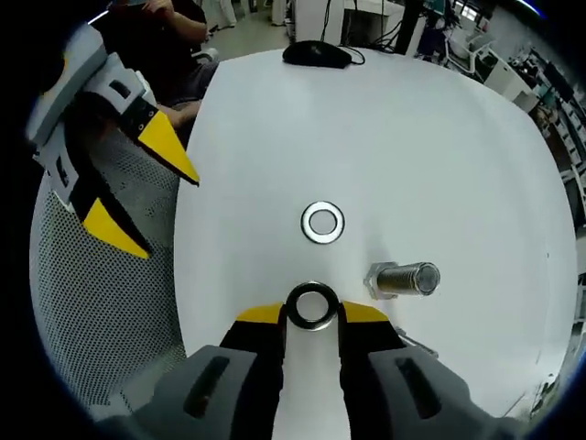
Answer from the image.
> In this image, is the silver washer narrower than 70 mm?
Yep
